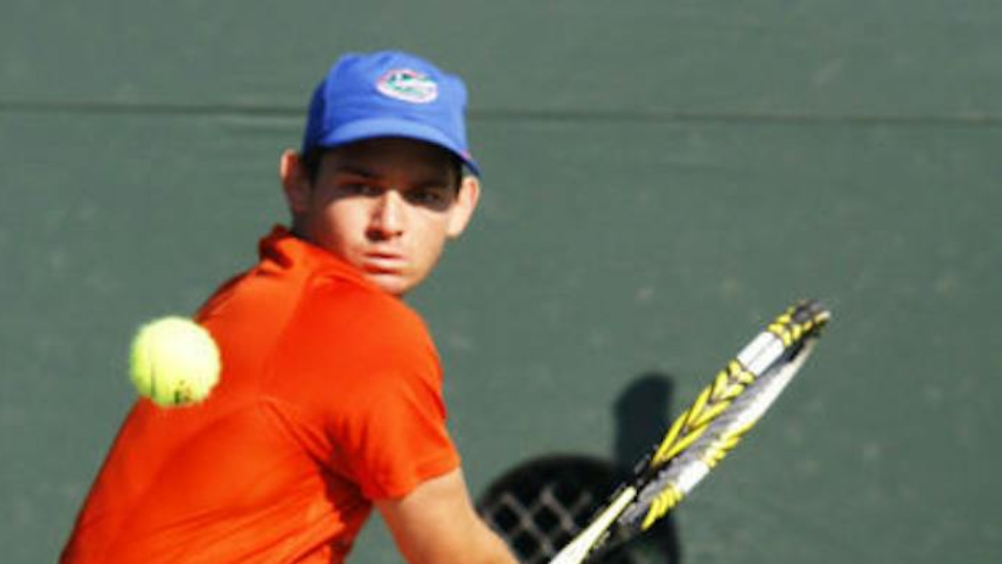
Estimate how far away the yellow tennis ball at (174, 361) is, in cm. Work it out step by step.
Edges: (128, 361), (220, 361)
Actual size ≈ 9.5 cm
Apparent size = 220 − 128 = 92 px
Focal length ≈ 6600 px
Depth = focal length × actual size ÷ apparent size = 6600 × 9.5 ÷ 92 = 681.5 cm
